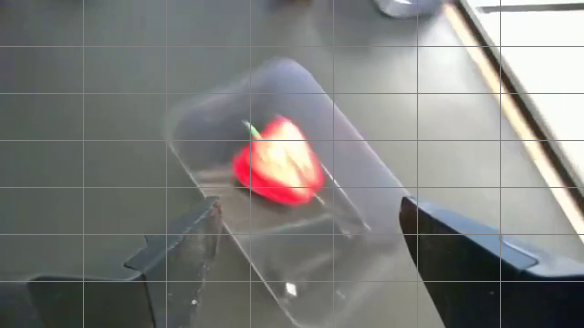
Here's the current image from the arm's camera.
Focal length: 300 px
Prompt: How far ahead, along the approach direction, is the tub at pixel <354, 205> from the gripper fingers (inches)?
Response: 7.5

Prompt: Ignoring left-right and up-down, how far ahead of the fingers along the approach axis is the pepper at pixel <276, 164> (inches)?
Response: 5.5

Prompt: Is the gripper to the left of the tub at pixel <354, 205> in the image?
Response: Yes.

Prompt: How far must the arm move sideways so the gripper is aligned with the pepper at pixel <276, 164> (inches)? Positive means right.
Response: -0.9

